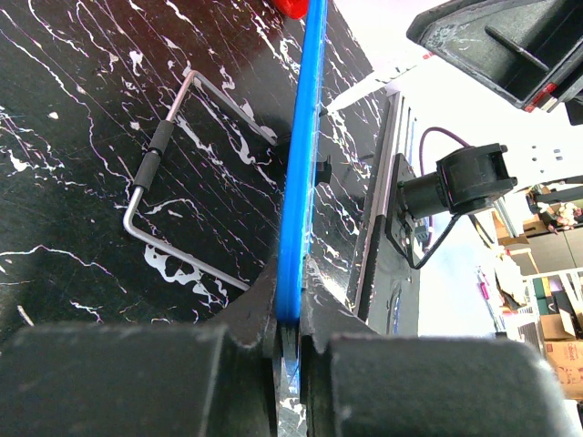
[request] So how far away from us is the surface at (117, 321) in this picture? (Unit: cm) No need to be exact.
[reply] 20 centimetres, roughly.
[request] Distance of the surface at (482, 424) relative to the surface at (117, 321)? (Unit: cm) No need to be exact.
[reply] Close to 21 centimetres.
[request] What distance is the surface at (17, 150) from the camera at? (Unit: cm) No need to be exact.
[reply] It's about 18 centimetres away.
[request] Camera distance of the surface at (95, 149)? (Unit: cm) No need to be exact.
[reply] It's about 21 centimetres away.
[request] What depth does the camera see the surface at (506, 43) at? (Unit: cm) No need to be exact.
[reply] Close to 20 centimetres.
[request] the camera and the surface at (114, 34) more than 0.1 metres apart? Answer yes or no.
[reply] yes
